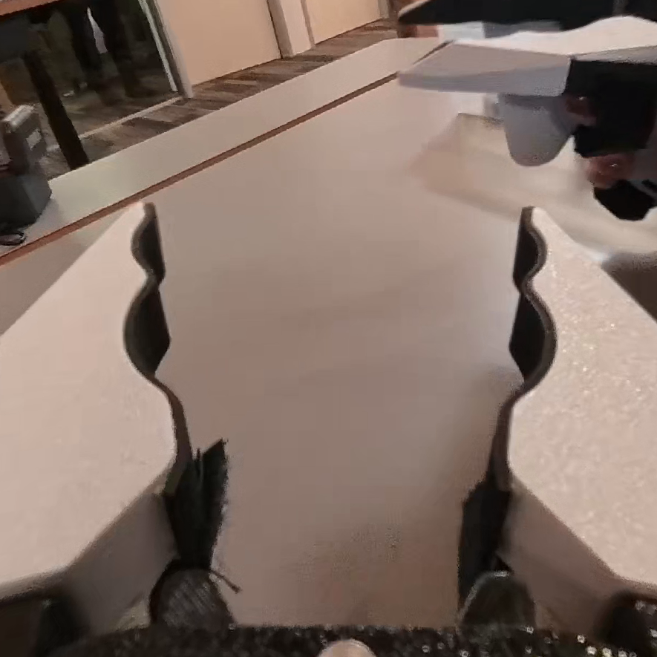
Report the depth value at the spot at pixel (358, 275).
34 cm.
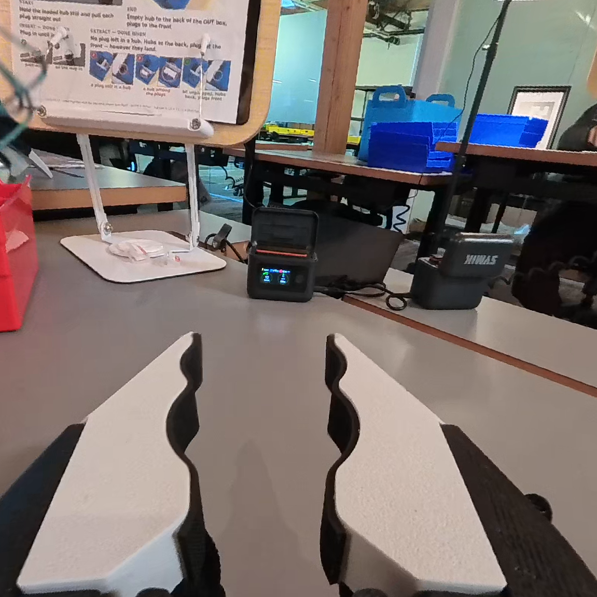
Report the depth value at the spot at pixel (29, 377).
29 cm.
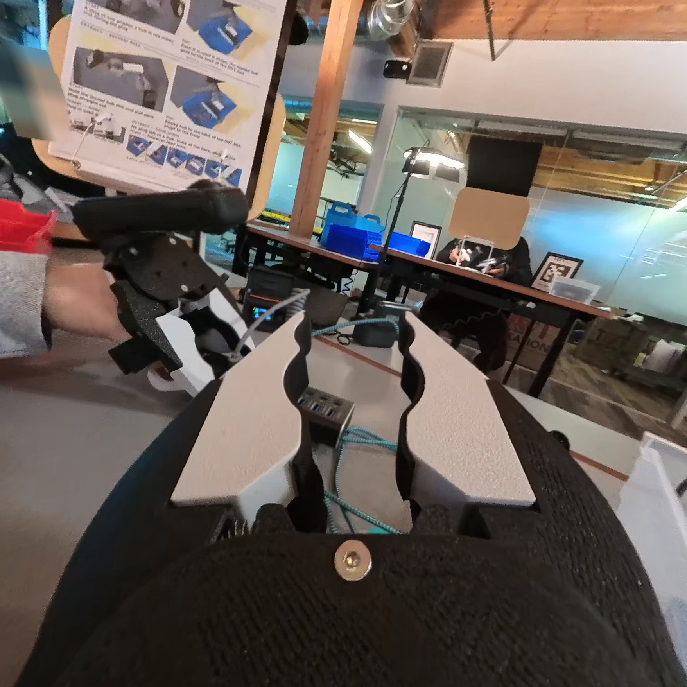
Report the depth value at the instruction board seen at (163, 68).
49 cm.
